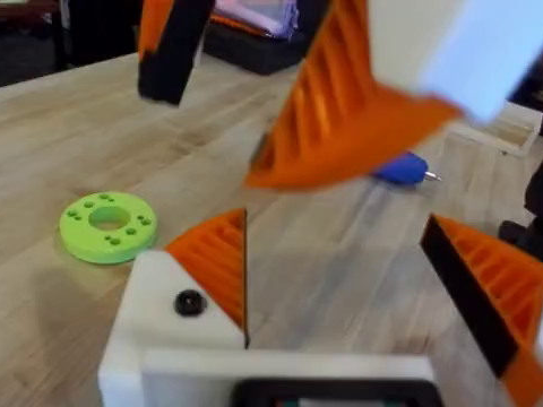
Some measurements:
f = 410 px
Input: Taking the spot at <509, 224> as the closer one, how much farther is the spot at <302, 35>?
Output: ~33.2 centimeters
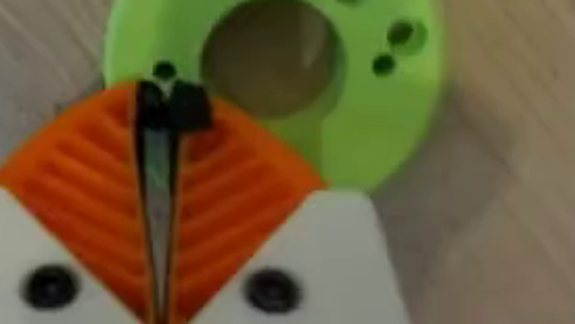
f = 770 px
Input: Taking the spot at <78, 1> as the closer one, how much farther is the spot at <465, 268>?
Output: ~3.8 centimeters
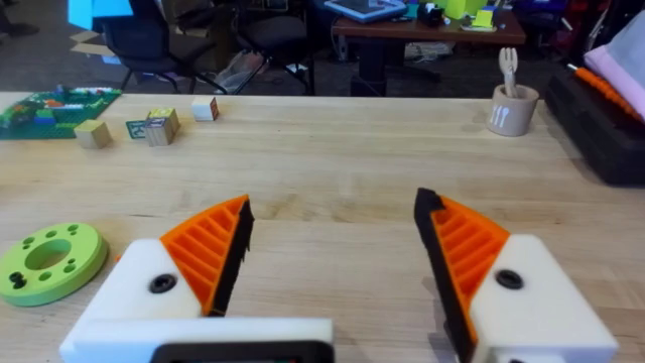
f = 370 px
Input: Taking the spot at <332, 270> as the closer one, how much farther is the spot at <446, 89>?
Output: ~178.4 centimeters
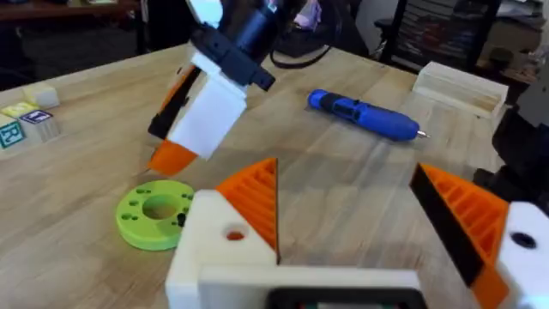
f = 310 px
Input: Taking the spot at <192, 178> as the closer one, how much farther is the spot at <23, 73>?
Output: ~85.4 centimeters
